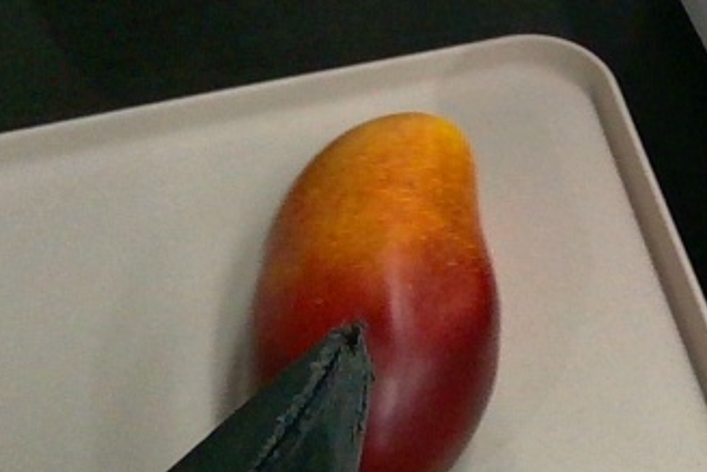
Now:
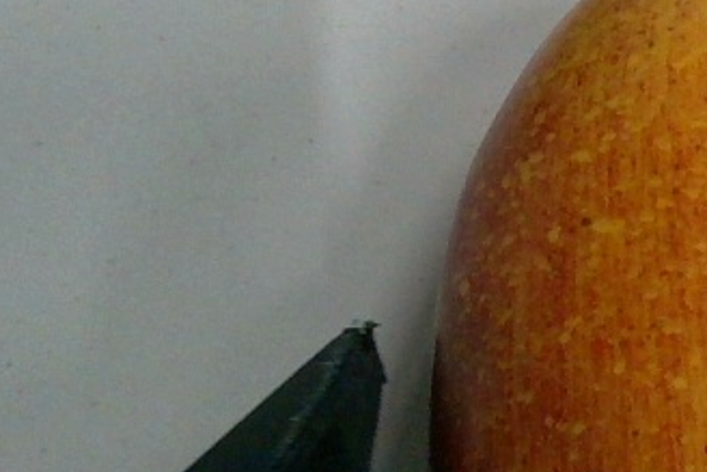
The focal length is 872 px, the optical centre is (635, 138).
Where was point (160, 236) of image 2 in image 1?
[155, 262]
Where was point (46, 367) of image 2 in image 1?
[97, 316]
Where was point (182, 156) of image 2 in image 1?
[168, 230]
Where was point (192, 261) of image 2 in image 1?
[169, 271]
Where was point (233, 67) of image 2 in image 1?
[196, 193]
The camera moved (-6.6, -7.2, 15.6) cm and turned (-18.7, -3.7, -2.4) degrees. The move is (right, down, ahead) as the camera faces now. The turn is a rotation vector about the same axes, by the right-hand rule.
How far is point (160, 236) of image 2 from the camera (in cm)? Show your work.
Match in image 1: (155, 262)
Lens distortion: small
Corrected for the turn = (155, 262) rotated by (18.7, 3.7, 2.4) degrees = (223, -44)
Disparity in y = -44 - 236 = -280 px
Pixels from centre = -44 - 138 = -182 px
Depth = (focal length * move down - pixels from centre * move ahead) / disparity = (872 * (-7.2) - (-182) * 15.6) / (-280) = (-6278.4 - (-2839.2)) / (-280) = -3439.2 / (-280) = 12.3 cm
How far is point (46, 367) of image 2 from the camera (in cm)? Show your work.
Match in image 1: (97, 316)
Lens distortion: small
Corrected for the turn = (97, 316) rotated by (18.7, 3.7, 2.4) degrees = (175, 7)
Disparity in y = 7 - 367 = -360 px
Pixels from centre = 7 - 138 = -131 px
Depth = (focal length * move down - pixels from centre * move ahead) / disparity = (872 * (-7.2) - (-131) * 15.6) / (-360) = (-6278.4 - (-2043.6)) / (-360) = -4234.8 / (-360) = 11.8 cm
